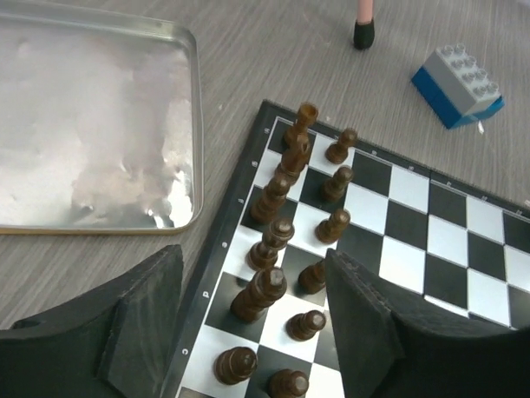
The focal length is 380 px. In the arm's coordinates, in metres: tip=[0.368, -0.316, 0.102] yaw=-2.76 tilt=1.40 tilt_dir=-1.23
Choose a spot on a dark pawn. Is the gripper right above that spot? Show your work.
Dark pawn: at (265, 288)
Spot straight below the gripper: (227, 303)
Error right in the image ~ 0.011 m
Error up in the image ~ -0.004 m
Image right, in the arm's axes = (cos(yaw), sin(yaw)) = (cos(-2.76), sin(-2.76)) = (-0.928, -0.372)
Image up, in the arm's axes = (-sin(yaw), cos(yaw)) = (0.372, -0.928)
Move = error right * image right + error up * image up = 0.011 * (-0.928, -0.372) + (-0.004) * (0.372, -0.928) = (-0.012, 0.000) m
New position = tip + move = (0.368, -0.316) + (-0.012, 0.000) = (0.356, -0.316) m
Length of the move = sqrt((-0.012)**2 + 0.000**2) = 0.012 m
Lined up (within 0.02 m)? 0.012 < 0.02, so yes
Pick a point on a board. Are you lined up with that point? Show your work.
Board: at (487, 258)
Spot straight below the gripper: (227, 303)
Error right in the image ~ 0.187 m
Error up in the image ~ 0.044 m
Image right, in the arm's axes = (cos(yaw), sin(yaw)) = (cos(-2.76), sin(-2.76)) = (-0.928, -0.372)
Image up, in the arm's axes = (-sin(yaw), cos(yaw)) = (0.372, -0.928)
Move = error right * image right + error up * image up = 0.187 * (-0.928, -0.372) + 0.044 * (0.372, -0.928) = (-0.157, -0.110) m
New position = tip + move = (0.368, -0.316) + (-0.157, -0.110) = (0.211, -0.426) m
Length of the move = sqrt((-0.157)**2 + (-0.110)**2) = 0.192 m
Lined up (within 0.02 m)? 0.192 >= 0.02, so no
